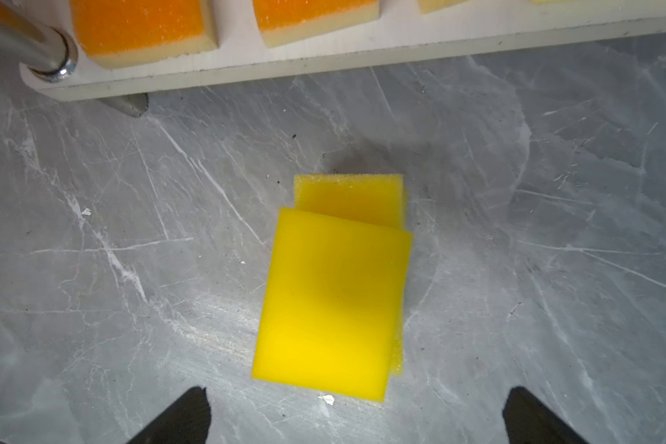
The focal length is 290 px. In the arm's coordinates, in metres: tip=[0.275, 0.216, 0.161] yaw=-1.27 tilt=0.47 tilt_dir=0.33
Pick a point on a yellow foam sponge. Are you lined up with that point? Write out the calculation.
Yellow foam sponge: pixel (339, 262)
Where the gripper would land: (365, 340)
Gap right in the picture ≈ -0.014 m
Gap up in the picture ≈ 0.039 m
Picture right, in the arm's axes = (cos(yaw), sin(yaw)) = (cos(-1.27), sin(-1.27)) = (0.296, -0.955)
Picture up, in the arm's axes = (-sin(yaw), cos(yaw)) = (0.955, 0.296)
Move = gap right * picture right + gap up * picture up = -0.014 * (0.296, -0.955) + 0.039 * (0.955, 0.296) = (0.033, 0.025) m
New position = tip + move = (0.275, 0.216) + (0.033, 0.025) = (0.308, 0.241) m
Length of the move = sqrt(0.033^2 + 0.025^2) = 0.041 m
Lined up (within 0.02 m)? 0.041 >= 0.02, so no
